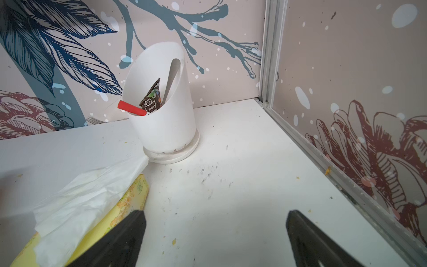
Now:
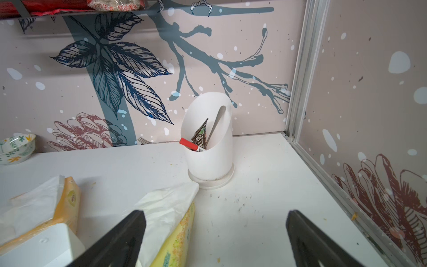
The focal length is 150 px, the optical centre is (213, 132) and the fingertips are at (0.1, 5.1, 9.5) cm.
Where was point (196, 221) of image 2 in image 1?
[150, 200]
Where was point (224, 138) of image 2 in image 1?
[175, 93]
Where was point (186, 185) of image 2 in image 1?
[132, 158]
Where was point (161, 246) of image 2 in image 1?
[82, 238]
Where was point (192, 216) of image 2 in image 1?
[141, 195]
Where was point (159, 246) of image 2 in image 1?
[77, 239]
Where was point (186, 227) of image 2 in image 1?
[126, 209]
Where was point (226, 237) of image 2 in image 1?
[185, 213]
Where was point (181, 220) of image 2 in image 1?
[119, 201]
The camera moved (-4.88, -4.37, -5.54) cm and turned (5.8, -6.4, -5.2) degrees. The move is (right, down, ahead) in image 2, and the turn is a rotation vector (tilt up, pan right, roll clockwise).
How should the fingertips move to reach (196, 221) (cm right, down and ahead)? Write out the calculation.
Match in image 1: (150, 200)
Lens distortion: small
Corrected for the turn = (150, 200) rotated by (-5.8, 6.4, 5.2) degrees = (160, 210)
Shift in x = 160 - 196 = -36 px
Pixels from centre = 160 - 213 = -53 px
Depth = (focal length * move right - pixels from centre * move ahead) / shift = (150 * (-4.88) - (-53) * (-5.54)) / (-36) = (-732 - 293.62) / (-36) = -1025.62 / (-36) = 28.5 cm
Right of the camera ≈ -3.3 cm
Down from the camera ≈ 15.8 cm
From the fingertips = (right, down, depth) - fingertips = (-3.3, 15.8, 28.5) - (0.1, 5.1, 9.5) = (-3.4, 10.7, 19.0) cm
Would the fingertips close on that exact spot? no
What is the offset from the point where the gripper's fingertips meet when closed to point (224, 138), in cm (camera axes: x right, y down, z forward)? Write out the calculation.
Match in image 1: (175, 93)
Lens distortion: small, but non-square pixels can throw off triangulation
Depth by eye ≈ 29.6 cm
Right of the camera ≈ 2.1 cm
Down from the camera ≈ 1.0 cm
From the fingertips = (right, down, depth) - fingertips = (2.1, 1.0, 29.6) - (0.1, 5.1, 9.5) = (2.0, -4.1, 20.1) cm
Would the fingertips close on that exact spot? no
